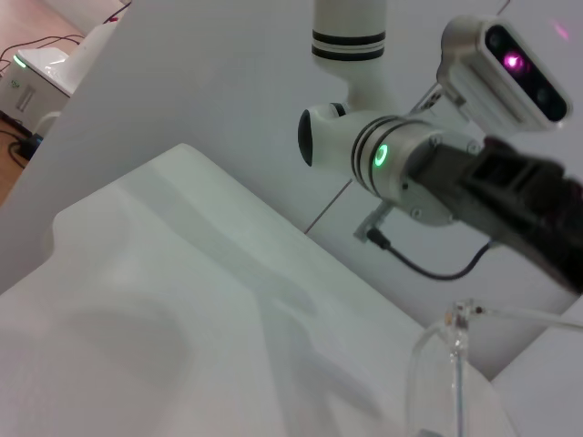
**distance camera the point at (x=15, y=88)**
Approximately 163.2 centimetres.

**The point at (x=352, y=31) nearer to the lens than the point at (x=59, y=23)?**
Yes.

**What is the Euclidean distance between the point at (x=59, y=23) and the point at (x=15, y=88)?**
Approximately 97.0 centimetres.

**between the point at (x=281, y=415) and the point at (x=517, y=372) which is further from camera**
The point at (x=517, y=372).

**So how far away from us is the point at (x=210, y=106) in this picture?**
Approximately 72.2 centimetres.

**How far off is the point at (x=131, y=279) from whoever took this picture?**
Approximately 41.7 centimetres.

